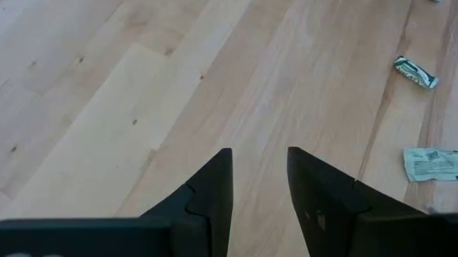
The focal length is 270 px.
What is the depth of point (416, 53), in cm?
32.4
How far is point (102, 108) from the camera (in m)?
0.28
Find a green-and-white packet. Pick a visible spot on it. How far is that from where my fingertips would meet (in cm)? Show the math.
Where the fingertips would meet: pixel (258, 156), depth ≈ 11.0 cm
Green-and-white packet: pixel (431, 164), depth ≈ 27.1 cm
Forward = object depth − fingertip depth = 27.1 − 11.0 = 16.1 cm
Right of the fingertips ≈ 18.9 cm
Down from the fingertips ≈ 3.6 cm
Total distance = √(forward² + right² + down²) = √(16.1² + 18.9² + 3.6²) = 25.1 cm
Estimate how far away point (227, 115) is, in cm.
28.5
